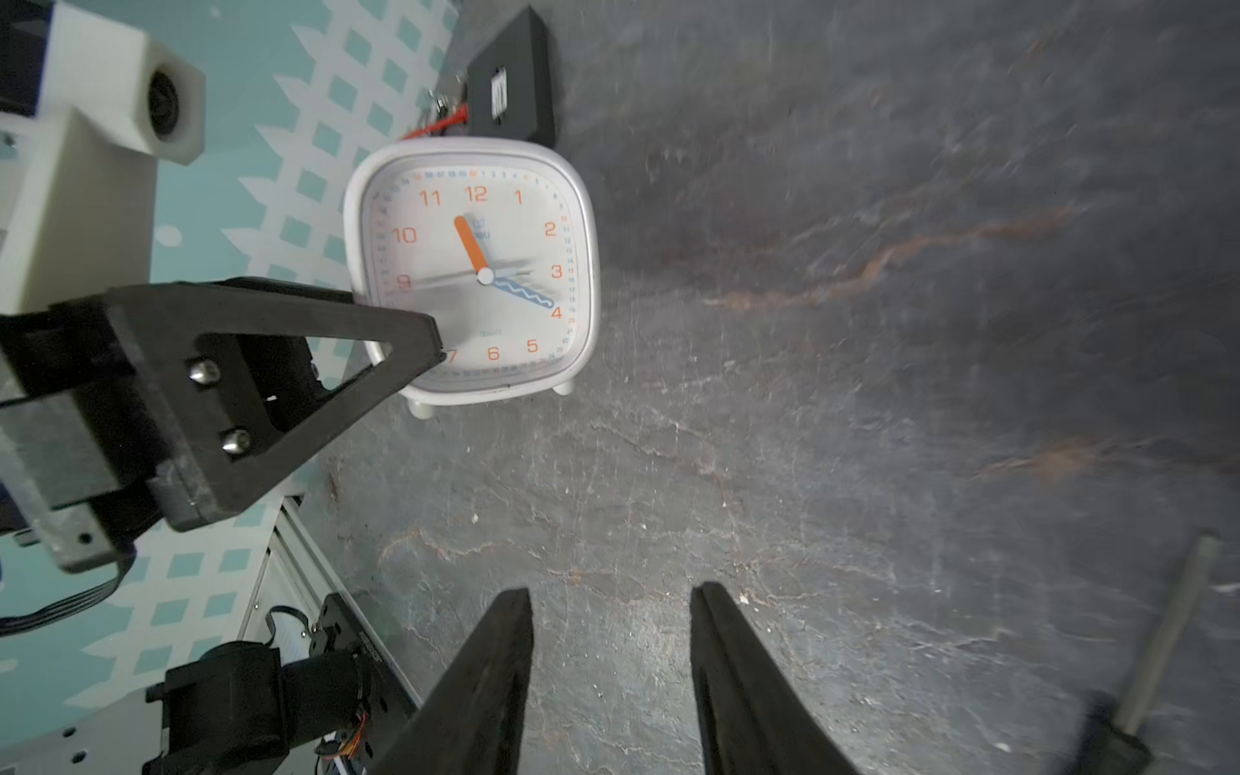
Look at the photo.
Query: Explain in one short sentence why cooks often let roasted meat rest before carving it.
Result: Resting helps the meat keep more of its juices when it is cut.
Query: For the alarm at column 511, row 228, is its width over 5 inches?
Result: No
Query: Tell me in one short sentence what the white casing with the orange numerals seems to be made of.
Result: It seems to be made of plastic.
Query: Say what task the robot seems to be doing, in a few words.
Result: Handling a small clock
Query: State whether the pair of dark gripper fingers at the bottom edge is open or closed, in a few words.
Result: Open, with a gap between
